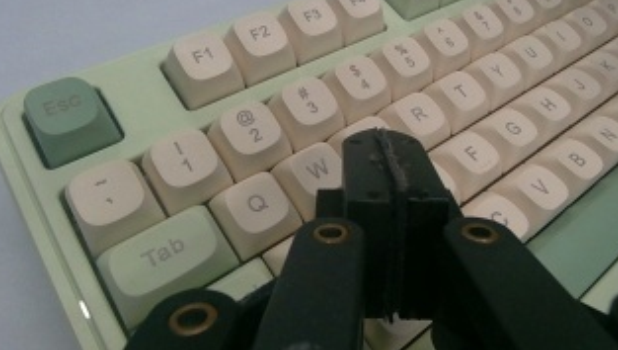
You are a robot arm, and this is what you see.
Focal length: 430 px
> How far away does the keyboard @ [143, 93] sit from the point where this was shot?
0.123 metres.
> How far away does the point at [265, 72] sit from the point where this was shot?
0.129 metres.
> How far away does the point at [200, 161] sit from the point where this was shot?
0.107 metres.
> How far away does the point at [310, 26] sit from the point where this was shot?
0.133 metres.
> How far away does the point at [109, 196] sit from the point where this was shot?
0.100 metres.
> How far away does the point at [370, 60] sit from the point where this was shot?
0.131 metres.
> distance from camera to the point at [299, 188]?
0.110 metres.
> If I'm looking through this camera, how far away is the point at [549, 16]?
0.161 metres.
